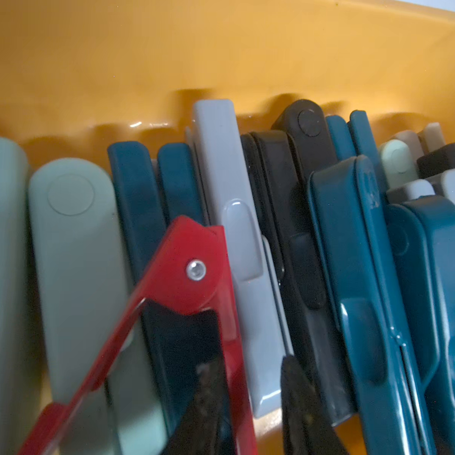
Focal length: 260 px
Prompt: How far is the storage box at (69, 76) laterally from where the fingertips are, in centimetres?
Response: 7.2 cm left to line up with the storage box at (69, 76).

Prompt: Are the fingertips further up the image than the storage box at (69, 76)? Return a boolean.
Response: False.

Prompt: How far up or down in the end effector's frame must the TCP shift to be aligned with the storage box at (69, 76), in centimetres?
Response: In the end effector's frame, the vertical correction needed to align with the storage box at (69, 76) is 9.1 cm up.

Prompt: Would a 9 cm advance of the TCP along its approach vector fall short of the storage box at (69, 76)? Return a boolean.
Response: false

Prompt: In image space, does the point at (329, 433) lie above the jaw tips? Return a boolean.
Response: False.

